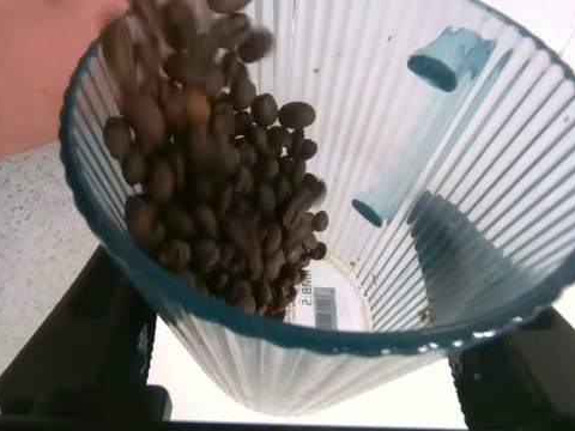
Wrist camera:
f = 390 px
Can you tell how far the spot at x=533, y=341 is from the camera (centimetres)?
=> 8.0
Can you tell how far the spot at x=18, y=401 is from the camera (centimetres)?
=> 5.9
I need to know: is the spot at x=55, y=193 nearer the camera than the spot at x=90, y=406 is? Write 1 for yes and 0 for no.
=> 0
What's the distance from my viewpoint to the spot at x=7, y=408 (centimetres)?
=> 5.8
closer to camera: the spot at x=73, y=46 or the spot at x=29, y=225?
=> spot at x=73, y=46
